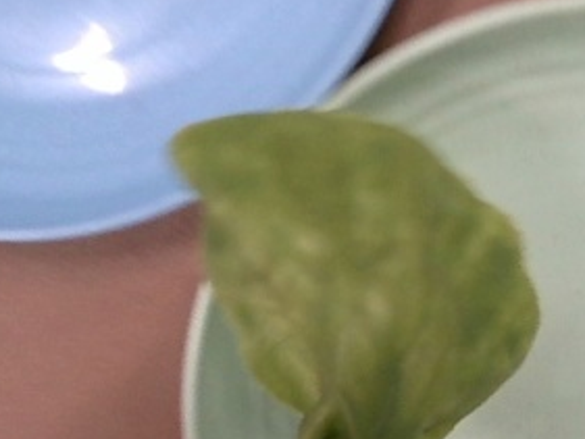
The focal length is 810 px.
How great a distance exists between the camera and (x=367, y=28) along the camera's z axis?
0.561 feet

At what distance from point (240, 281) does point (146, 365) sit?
3.8cm

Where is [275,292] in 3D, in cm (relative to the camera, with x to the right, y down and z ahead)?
(-0.4, 1.8, 20.4)

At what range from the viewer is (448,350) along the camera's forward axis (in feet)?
0.620

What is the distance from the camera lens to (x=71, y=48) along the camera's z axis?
208 mm

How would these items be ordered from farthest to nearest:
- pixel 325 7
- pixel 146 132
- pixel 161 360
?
pixel 161 360, pixel 146 132, pixel 325 7

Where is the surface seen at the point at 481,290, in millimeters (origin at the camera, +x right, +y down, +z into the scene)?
(47, 17, 195)

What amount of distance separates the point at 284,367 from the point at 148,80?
0.078 m

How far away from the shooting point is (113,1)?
0.668 ft

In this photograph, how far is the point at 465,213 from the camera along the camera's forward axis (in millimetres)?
200

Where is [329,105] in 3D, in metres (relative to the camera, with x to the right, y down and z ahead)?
(0.008, -0.025, 0.174)

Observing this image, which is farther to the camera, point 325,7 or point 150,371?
point 150,371

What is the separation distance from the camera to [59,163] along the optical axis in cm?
20.7

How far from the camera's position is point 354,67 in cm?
19.5

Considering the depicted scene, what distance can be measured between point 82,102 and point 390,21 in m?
0.078

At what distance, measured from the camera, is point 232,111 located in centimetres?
19.2

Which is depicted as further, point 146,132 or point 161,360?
point 161,360

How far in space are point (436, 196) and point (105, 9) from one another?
0.092 meters

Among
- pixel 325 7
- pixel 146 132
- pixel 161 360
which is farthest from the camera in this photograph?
pixel 161 360

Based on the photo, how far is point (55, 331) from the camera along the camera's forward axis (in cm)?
23.0

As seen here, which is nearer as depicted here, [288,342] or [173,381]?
[288,342]

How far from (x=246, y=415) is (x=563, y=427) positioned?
0.079 metres

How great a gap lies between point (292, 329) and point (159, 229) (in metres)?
0.045
